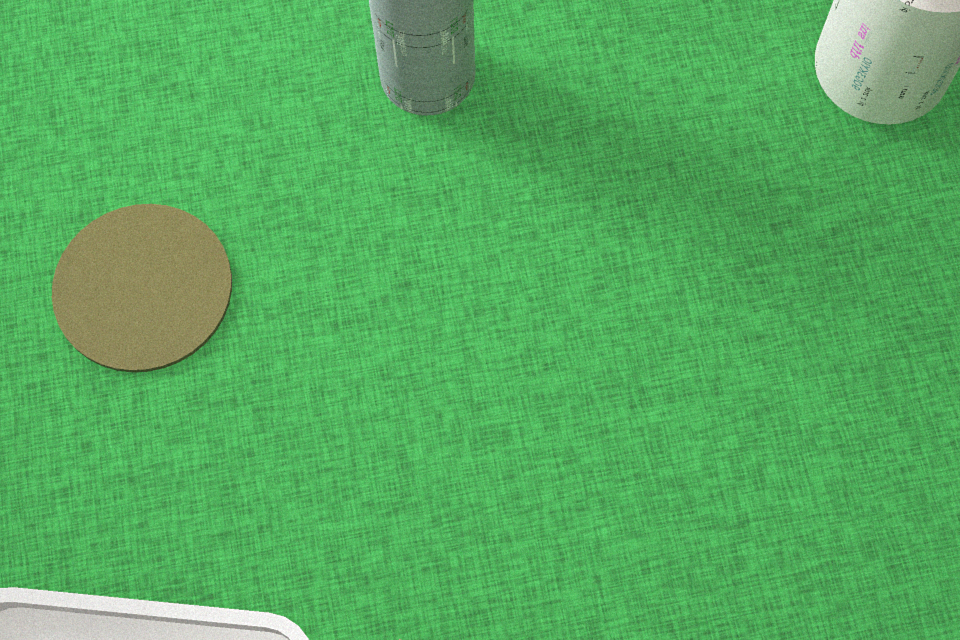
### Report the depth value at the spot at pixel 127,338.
78.6 centimetres

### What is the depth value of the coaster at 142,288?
79.6 centimetres

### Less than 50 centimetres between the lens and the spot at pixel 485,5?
no

